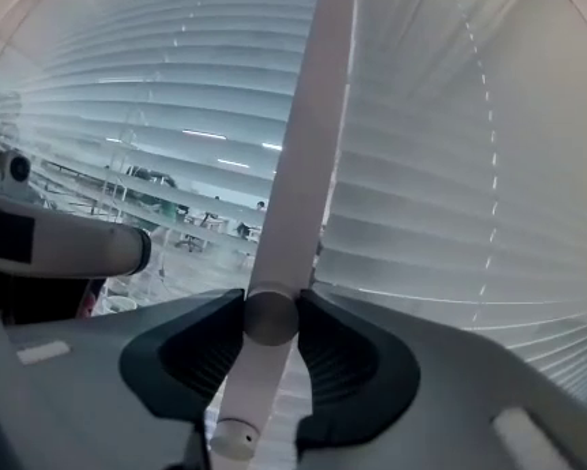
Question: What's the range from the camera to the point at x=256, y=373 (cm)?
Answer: 11.3

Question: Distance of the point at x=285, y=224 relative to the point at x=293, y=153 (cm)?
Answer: 3.7

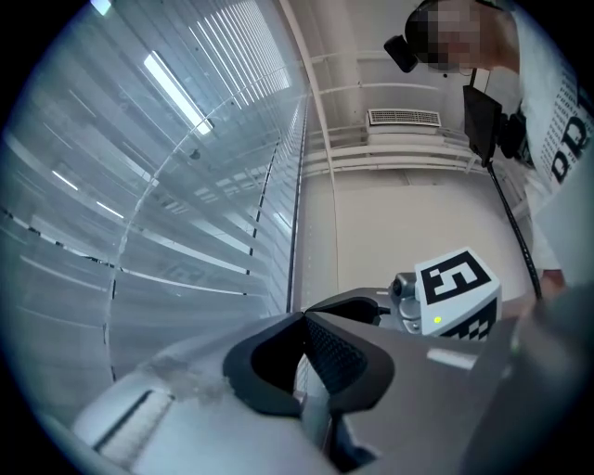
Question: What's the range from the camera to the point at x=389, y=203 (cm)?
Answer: 161.5

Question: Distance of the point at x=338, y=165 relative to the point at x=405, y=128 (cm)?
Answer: 101.3

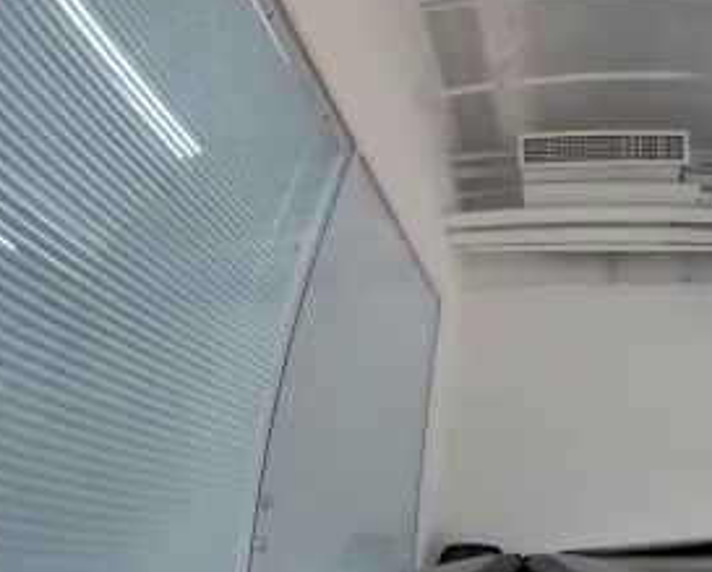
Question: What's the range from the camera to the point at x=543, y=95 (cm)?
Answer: 216.0

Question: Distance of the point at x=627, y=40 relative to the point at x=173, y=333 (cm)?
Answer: 249.2

